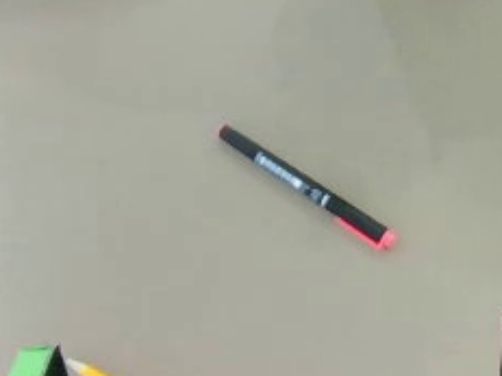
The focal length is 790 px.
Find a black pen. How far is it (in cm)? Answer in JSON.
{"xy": [381, 237], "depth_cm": 47.1}
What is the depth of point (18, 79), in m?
0.561
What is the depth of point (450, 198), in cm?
48.4
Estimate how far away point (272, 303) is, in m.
0.470
